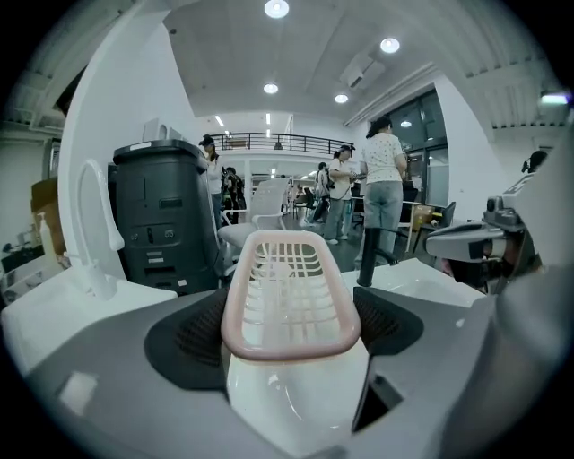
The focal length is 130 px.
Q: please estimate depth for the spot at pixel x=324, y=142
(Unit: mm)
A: 5691
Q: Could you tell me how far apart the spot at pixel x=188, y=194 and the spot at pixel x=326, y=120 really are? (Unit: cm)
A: 729.7
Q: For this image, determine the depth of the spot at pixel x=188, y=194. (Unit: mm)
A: 610
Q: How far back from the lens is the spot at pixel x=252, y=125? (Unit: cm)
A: 528.8
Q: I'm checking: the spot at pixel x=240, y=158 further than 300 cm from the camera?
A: Yes
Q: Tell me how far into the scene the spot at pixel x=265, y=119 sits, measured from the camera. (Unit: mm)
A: 5232
